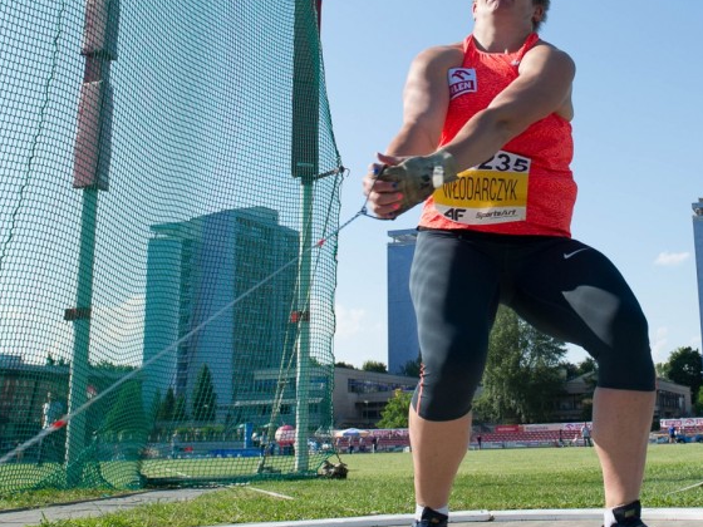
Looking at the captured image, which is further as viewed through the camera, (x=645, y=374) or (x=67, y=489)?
(x=67, y=489)

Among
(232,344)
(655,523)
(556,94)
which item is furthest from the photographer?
(232,344)

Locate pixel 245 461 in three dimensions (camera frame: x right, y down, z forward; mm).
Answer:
(-1213, 2262, 10059)

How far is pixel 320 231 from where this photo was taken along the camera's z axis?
10.0 meters

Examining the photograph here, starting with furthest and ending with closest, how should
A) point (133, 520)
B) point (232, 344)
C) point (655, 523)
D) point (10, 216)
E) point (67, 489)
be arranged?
point (232, 344)
point (67, 489)
point (10, 216)
point (133, 520)
point (655, 523)

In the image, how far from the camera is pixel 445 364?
98.8 inches

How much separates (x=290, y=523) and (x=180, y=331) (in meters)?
4.81

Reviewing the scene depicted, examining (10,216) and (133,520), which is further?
(10,216)

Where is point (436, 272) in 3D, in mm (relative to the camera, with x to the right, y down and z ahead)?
(258, 28, 2665)

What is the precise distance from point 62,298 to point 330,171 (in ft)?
12.6

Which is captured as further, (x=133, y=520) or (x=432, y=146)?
(x=133, y=520)

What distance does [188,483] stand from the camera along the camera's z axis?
877cm

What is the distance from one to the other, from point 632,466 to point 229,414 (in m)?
7.21

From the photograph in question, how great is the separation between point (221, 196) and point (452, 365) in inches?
259

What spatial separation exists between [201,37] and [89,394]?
3470 millimetres

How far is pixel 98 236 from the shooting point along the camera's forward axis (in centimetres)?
742

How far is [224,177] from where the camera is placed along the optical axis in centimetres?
881

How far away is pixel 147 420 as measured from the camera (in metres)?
8.68

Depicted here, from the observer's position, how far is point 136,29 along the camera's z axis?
301 inches

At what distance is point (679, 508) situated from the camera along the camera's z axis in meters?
3.87

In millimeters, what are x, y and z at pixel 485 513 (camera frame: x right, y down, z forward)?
(597, 1117, 3917)

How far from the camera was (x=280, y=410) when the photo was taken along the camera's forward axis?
32.8 feet

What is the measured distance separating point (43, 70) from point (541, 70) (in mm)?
4794
